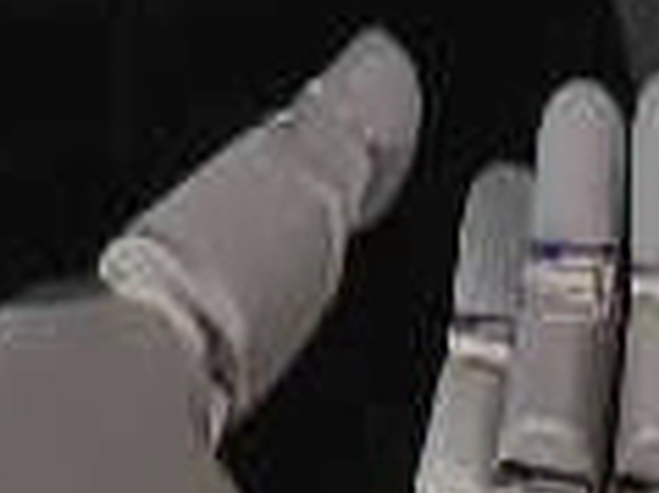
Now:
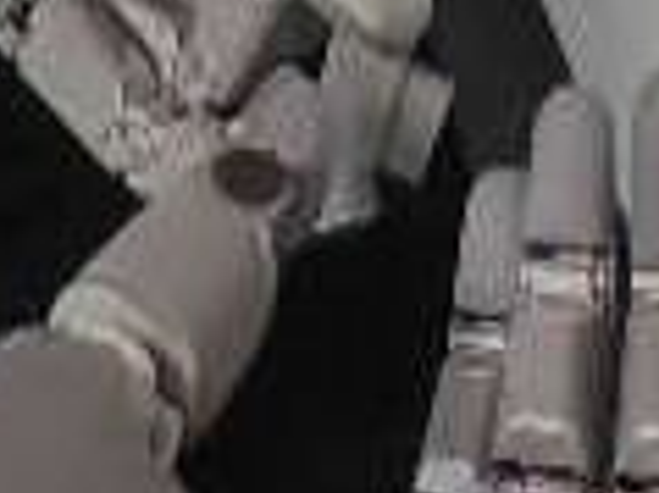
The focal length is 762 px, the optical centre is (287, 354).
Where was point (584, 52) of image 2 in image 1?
out of view
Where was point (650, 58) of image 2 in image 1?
out of view
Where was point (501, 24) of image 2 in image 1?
out of view
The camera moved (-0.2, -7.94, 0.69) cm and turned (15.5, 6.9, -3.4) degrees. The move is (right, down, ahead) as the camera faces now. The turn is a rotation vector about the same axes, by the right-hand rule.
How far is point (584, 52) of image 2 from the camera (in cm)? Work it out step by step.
In image 1: out of view, so can't triangulate
Estimated depth ≈ 30.8 cm
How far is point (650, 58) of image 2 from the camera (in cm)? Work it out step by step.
In image 1: out of view, so can't triangulate
Estimated depth ≈ 25.2 cm
